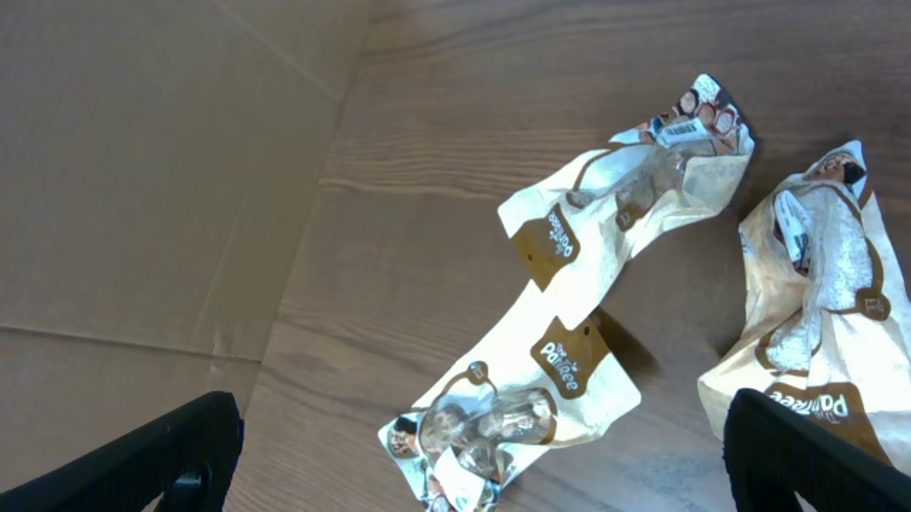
The beige snack packet near (652, 184) lies roughly thirty-four centimetres from the fingertips.
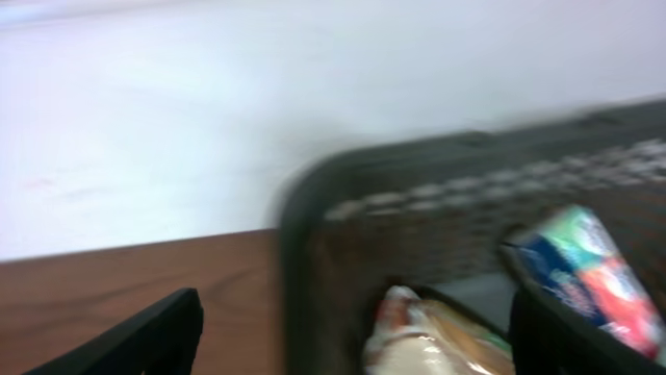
The basket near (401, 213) lies roughly twenty-two centimetres from the fingertips.
